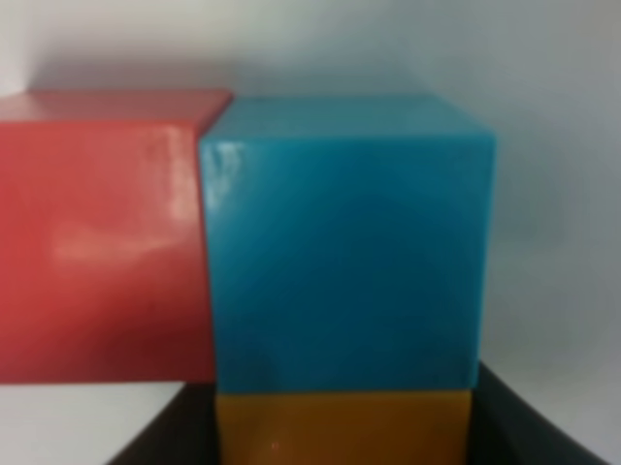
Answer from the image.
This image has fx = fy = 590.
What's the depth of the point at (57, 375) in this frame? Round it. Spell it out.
nine centimetres
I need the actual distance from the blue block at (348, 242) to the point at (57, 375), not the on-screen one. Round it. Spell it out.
five centimetres
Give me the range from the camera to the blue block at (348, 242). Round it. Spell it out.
eight centimetres
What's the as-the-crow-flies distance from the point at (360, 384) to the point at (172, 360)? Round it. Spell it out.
three centimetres
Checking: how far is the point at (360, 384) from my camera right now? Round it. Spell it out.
nine centimetres
